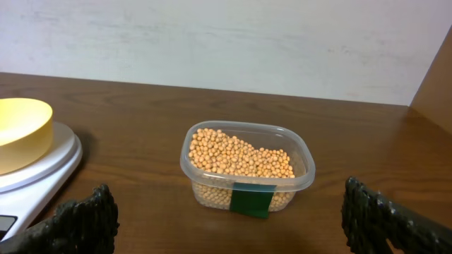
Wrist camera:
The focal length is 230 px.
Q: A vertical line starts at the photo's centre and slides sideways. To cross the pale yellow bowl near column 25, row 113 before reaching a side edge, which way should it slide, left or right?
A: left
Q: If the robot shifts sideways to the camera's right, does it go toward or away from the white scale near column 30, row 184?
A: away from
